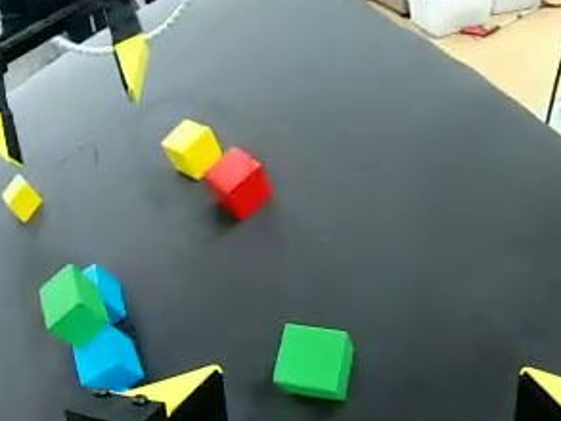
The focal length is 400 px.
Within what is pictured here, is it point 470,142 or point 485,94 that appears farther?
point 485,94

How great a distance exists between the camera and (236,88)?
379 millimetres

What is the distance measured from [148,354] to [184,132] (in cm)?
16.4

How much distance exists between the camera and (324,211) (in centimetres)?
26.3

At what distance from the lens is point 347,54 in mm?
372

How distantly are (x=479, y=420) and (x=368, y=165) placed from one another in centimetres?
18.2

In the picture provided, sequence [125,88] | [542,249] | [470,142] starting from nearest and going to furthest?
1. [542,249]
2. [125,88]
3. [470,142]

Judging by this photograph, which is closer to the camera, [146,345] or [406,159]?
[146,345]

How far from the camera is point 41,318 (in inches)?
10.97

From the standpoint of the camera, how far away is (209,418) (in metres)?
0.097

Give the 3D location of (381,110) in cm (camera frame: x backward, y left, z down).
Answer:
(-30.9, -7.9, -8.1)

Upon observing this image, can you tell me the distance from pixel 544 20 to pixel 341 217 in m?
2.201

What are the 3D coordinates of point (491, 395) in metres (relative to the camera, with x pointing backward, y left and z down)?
(-0.166, -0.102, 0.094)

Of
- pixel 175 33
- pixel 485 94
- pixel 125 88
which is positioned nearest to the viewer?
pixel 125 88

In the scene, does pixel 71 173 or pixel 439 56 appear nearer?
pixel 439 56

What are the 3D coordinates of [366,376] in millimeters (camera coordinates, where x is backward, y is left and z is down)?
(-193, -42, 86)

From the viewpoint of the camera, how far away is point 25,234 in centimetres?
34.7

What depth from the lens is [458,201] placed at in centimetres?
24.0

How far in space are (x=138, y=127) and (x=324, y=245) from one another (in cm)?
24.8

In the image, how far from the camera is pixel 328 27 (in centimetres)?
41.5

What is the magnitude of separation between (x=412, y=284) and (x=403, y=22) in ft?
6.492

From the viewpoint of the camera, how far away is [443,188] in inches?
9.81

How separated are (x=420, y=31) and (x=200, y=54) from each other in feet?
5.392
